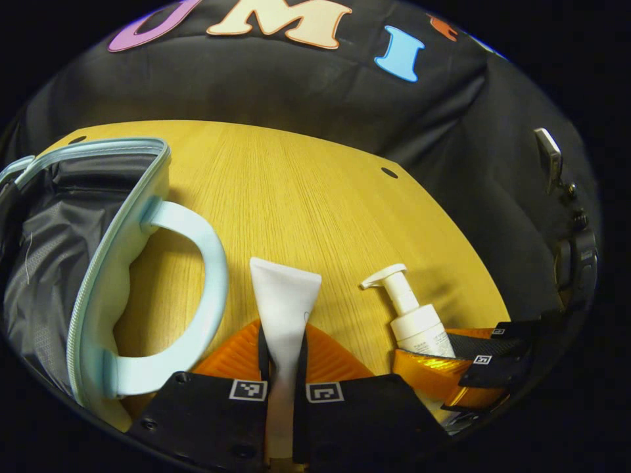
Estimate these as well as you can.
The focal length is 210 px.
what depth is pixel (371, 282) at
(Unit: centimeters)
19.5
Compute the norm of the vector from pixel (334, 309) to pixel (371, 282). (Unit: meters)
0.051
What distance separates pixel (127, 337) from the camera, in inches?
3.1
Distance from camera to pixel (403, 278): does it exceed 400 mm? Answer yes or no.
No
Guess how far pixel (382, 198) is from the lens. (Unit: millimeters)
376
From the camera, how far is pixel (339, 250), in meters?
0.224
